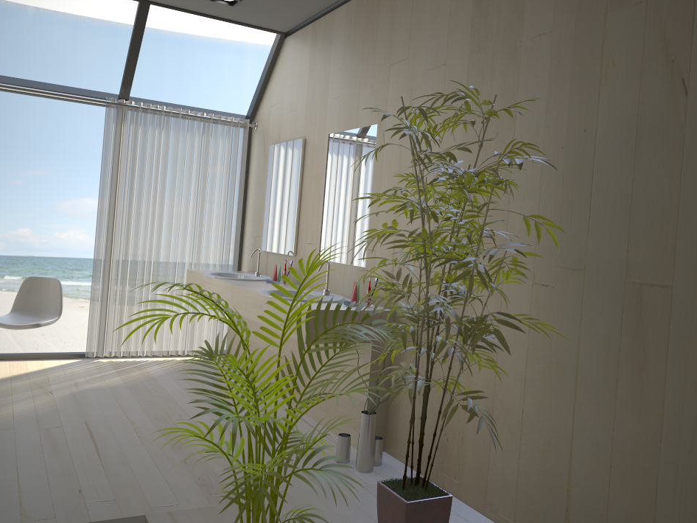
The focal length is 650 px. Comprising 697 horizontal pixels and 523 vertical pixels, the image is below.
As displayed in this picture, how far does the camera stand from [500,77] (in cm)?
292

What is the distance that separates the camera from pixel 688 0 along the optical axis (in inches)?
83.4

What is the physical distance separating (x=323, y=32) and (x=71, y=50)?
11.8 metres

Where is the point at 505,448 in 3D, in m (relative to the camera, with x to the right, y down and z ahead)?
(0.66, 0.79, 2.80)

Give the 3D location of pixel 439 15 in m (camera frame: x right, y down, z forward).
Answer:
(0.48, -1.29, 3.36)

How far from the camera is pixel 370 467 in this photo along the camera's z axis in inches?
130

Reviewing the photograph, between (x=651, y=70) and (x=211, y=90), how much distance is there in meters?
14.1

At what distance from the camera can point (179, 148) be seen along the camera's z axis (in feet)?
17.9

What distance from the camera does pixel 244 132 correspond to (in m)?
5.68

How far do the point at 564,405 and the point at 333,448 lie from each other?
1.50 metres

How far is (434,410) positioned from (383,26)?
7.36 ft

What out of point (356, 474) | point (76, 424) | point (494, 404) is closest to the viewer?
point (494, 404)

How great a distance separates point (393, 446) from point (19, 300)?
3.02 metres

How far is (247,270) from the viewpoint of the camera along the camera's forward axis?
5.72 m

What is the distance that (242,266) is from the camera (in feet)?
19.2

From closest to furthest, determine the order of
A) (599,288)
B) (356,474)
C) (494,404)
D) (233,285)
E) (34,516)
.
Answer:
(599,288), (34,516), (494,404), (356,474), (233,285)

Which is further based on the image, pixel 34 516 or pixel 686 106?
pixel 34 516

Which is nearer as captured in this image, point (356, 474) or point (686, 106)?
point (686, 106)

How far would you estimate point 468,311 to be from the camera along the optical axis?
3052mm

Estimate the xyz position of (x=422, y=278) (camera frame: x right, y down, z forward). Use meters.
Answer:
(0.38, 0.08, 3.39)

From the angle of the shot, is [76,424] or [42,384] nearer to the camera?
[76,424]

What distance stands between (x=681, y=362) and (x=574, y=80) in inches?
44.8

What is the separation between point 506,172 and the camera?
286 centimetres
